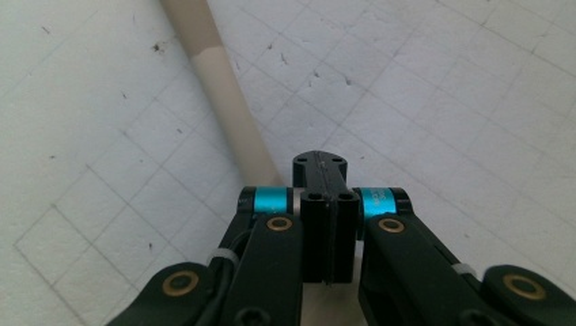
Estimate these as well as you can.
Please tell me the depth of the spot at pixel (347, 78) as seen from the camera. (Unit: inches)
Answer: 4.9
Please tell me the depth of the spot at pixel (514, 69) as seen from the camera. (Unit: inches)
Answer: 4.8
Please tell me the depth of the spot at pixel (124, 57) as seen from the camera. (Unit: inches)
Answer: 5.2
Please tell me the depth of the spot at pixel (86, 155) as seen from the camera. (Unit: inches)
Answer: 4.7
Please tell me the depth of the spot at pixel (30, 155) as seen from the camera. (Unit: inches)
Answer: 4.8
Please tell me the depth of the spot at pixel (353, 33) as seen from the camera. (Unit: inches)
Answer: 5.2
